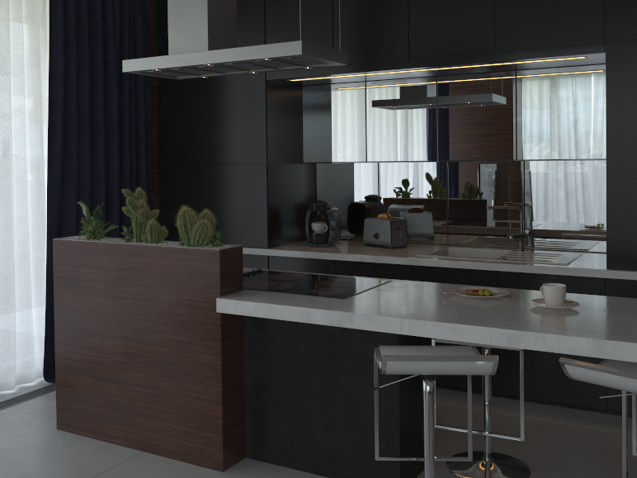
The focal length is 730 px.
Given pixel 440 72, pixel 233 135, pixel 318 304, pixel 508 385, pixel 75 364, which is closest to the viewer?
pixel 318 304

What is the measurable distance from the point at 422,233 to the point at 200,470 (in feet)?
7.84

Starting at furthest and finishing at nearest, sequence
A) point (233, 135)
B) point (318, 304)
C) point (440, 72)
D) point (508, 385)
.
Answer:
point (233, 135) → point (440, 72) → point (508, 385) → point (318, 304)

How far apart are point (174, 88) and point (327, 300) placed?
2.60m

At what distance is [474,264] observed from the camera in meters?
4.14

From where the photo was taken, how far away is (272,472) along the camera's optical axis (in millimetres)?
3234

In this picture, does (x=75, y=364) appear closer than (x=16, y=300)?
Yes

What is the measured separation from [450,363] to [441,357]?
0.04m

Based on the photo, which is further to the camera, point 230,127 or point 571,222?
point 230,127

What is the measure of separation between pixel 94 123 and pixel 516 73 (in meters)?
2.71

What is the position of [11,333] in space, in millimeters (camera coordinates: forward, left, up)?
(4260, 1806, -553)

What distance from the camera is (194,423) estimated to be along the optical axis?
10.8 ft

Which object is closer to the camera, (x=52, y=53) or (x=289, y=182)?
(x=52, y=53)

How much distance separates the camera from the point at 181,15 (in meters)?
3.50

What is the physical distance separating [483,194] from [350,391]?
2144 millimetres

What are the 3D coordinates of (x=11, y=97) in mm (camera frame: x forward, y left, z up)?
(4223, 1835, 840)

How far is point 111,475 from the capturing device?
319cm

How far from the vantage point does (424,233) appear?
5.00m

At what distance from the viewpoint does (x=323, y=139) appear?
507 centimetres

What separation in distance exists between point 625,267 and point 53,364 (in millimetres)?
3357

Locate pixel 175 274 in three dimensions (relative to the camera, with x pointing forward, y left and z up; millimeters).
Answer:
(3254, 640, -158)

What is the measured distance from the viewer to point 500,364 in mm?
4166

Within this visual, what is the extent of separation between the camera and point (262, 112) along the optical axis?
4730 mm
